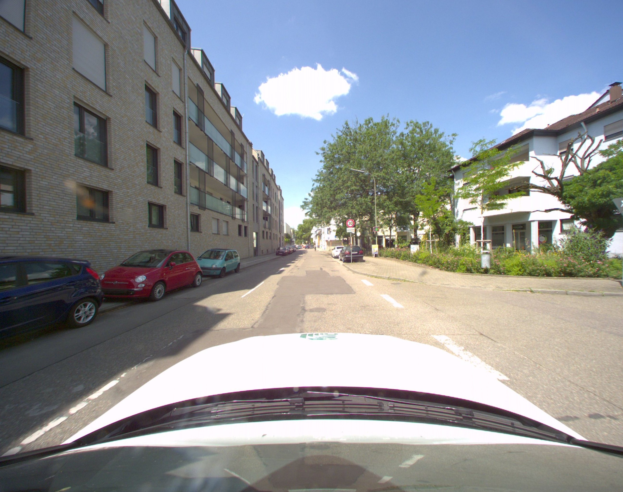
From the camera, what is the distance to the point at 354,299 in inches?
254

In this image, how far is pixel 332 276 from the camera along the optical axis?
11.2m

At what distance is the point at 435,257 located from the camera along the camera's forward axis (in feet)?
45.7

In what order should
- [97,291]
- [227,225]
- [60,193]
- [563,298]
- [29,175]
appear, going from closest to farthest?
[97,291], [563,298], [29,175], [60,193], [227,225]

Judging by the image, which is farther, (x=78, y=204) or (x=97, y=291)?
(x=78, y=204)

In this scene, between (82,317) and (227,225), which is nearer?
(82,317)

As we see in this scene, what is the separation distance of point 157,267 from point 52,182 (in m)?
4.20

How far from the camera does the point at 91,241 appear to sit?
8.41 meters

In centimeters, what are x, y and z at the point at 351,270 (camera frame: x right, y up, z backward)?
(210, -150, -1360)

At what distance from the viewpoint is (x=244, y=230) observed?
26.4m

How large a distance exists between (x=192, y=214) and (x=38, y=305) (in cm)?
1271

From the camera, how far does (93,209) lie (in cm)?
875

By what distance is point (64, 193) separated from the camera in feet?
24.8

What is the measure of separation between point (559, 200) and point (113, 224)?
2119 cm

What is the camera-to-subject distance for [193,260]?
366 inches

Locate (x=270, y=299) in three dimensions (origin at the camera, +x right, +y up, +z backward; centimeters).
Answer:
(-132, -158, -674)

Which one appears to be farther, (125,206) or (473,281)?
(125,206)

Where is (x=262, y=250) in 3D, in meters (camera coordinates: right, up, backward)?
(-8.09, -0.96, -35.46)

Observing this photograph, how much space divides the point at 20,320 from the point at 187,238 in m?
11.5

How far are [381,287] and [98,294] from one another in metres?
7.72

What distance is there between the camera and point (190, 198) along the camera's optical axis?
15.1 metres

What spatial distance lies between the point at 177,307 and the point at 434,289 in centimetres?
775

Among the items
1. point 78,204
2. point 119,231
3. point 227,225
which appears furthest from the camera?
point 227,225
